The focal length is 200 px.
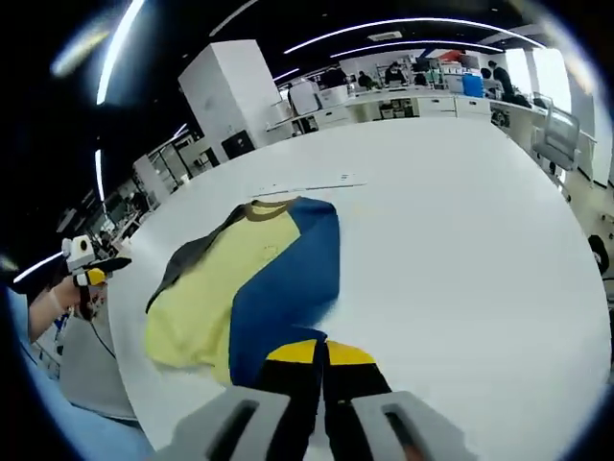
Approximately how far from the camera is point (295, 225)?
330 mm

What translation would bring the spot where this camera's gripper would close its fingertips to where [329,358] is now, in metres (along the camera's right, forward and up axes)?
(-0.006, -0.042, 0.002)

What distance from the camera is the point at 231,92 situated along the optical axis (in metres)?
1.930

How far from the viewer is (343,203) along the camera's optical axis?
1.118 feet

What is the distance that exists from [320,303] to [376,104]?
15.353 ft

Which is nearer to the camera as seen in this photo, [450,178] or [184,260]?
[450,178]

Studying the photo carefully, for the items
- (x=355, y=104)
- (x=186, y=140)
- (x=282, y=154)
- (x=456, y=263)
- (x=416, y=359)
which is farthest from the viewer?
(x=186, y=140)

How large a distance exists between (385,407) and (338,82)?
4.520 meters

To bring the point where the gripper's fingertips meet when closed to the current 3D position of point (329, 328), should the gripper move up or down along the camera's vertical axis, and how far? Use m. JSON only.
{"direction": "down", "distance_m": 0.027}

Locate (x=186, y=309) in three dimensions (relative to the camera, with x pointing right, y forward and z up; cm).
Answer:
(-19.9, 24.9, -9.7)

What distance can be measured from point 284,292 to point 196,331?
13.0 cm

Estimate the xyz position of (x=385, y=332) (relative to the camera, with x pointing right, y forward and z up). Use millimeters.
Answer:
(61, 166, -80)

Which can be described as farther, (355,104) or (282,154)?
(355,104)

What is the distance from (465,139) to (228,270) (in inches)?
26.00

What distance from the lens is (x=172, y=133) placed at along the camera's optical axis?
13.686 ft

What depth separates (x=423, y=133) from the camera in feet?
1.639

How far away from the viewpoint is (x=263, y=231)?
352 mm

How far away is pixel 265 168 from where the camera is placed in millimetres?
690

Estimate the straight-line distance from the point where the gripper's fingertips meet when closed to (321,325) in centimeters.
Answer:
7.1

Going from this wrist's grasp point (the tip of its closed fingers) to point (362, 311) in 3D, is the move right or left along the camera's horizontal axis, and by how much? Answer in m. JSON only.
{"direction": "right", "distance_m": 0.032}

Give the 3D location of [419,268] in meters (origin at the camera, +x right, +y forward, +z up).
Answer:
(0.110, 0.200, -0.025)

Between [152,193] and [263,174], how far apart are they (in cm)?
498.5

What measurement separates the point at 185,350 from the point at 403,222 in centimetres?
33.4

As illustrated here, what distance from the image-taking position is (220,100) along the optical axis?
2044 millimetres

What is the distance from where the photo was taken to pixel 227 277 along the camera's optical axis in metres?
0.292

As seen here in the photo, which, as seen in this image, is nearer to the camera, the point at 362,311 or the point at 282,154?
the point at 362,311

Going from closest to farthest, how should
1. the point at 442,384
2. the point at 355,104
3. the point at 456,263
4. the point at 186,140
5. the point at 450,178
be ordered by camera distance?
the point at 442,384 → the point at 456,263 → the point at 450,178 → the point at 355,104 → the point at 186,140
